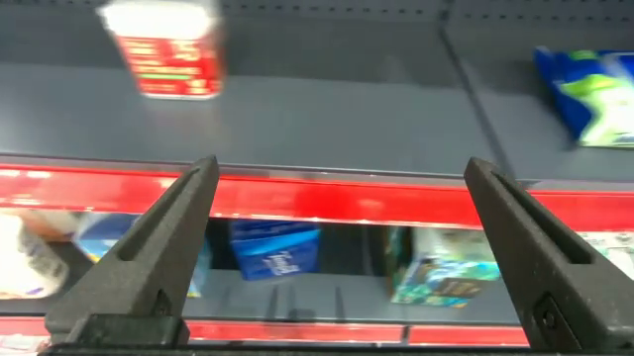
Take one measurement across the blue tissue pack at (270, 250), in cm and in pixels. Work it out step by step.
Real size ≈ 14.2 cm
Edge pixels: (234, 250), (317, 250)
Size in the image = 317 − 234 = 83 px
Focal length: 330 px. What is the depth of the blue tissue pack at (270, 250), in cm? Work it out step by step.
Depth = focal length × real size / size in the image = 330 × 14.2 / 83 = 56.5 cm
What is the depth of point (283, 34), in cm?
42.7
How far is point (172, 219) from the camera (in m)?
0.091
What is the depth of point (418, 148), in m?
0.297
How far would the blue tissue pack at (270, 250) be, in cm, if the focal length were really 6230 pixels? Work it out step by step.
Depth = focal length × real size / size in the image = 6230 × 14.2 / 83 = 1065.9 cm
